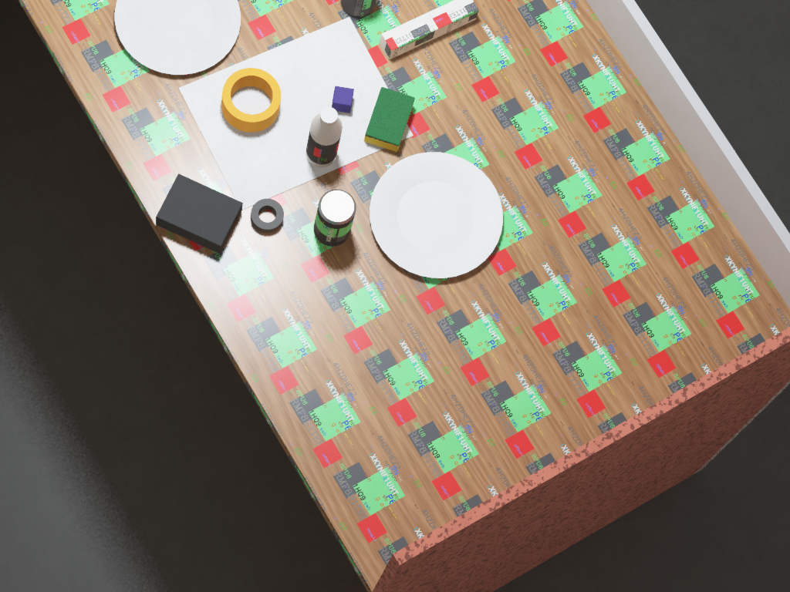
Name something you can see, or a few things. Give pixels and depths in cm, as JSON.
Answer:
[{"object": "bottle", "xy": [324, 138], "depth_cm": 385.1}, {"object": "can", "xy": [334, 217], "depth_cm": 381.8}]

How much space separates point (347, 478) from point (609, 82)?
907 mm

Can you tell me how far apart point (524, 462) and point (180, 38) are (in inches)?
39.21

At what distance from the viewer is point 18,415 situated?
185.99 inches

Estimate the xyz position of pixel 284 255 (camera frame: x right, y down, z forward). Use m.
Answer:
(-0.197, -0.072, 3.916)

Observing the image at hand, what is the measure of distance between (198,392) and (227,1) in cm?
106.1

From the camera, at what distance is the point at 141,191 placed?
392.4cm

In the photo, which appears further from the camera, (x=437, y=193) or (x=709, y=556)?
(x=709, y=556)

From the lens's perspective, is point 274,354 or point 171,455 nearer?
point 274,354

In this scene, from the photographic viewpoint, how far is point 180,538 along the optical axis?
4.68m

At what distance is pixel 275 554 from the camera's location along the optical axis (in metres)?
4.69

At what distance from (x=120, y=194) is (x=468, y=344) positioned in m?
1.29

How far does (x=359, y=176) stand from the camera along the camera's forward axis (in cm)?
397.8

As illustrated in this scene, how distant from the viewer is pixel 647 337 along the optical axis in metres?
3.94

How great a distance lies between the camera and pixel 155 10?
4032 mm

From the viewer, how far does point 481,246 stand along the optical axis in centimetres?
394.9

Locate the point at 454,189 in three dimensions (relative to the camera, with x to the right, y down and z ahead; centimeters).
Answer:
(10.7, -19.4, 398.7)
